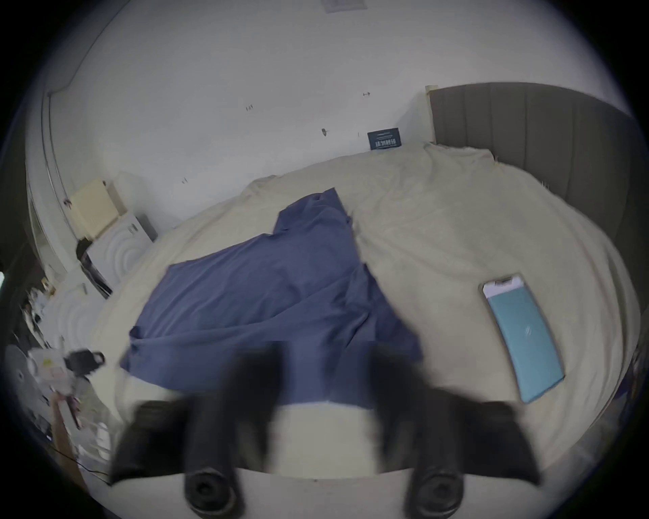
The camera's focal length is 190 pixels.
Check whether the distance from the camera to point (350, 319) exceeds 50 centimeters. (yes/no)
no
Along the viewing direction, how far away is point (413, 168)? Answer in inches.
From the viewpoint of this photo, point (413, 168) is 20.2 inches away.
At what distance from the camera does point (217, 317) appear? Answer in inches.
From where the picture was taken, point (217, 317) is about 12.0 inches away.
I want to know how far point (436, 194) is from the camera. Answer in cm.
Point (436, 194) lies at roughly 36.0 centimeters from the camera.
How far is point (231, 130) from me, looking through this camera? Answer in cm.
Point (231, 130) sits 84.7 centimeters from the camera.
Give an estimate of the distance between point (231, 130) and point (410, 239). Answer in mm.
Point (231, 130) and point (410, 239) sit about 1111 millimeters from each other.
